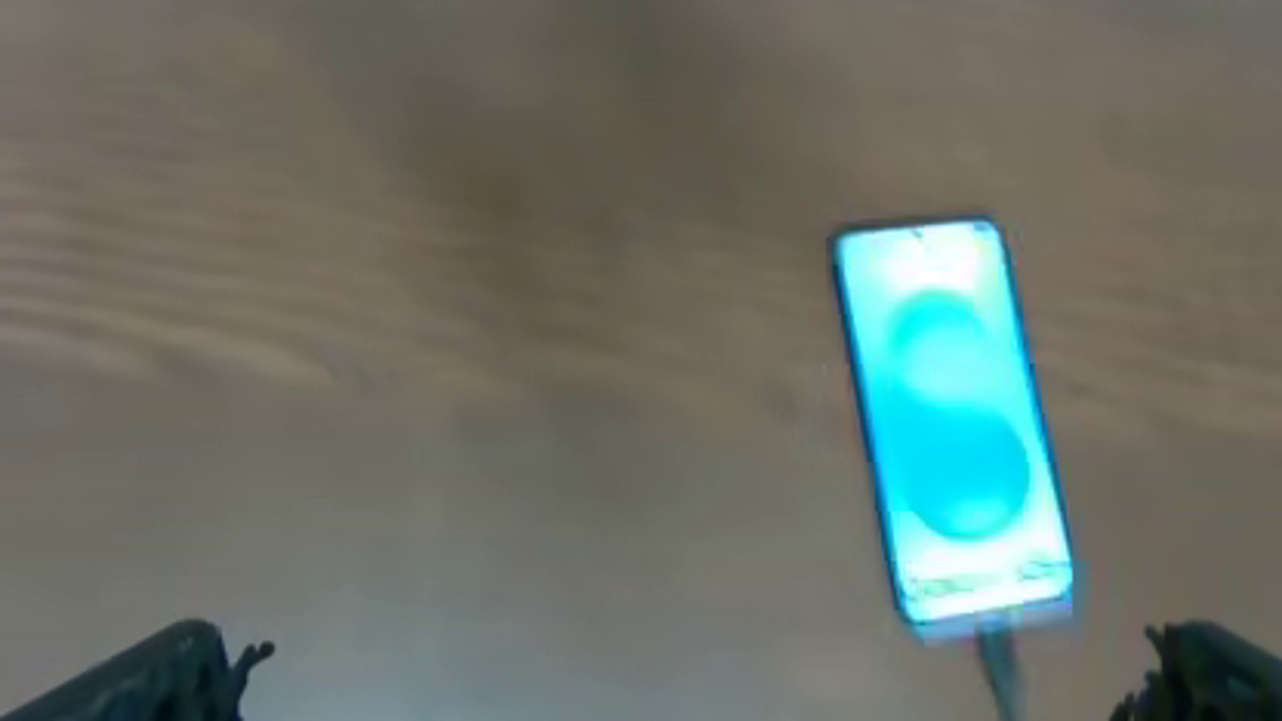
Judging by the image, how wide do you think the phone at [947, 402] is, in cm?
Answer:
7.5
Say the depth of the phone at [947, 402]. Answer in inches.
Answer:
15.7
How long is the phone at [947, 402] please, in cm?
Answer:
16.3
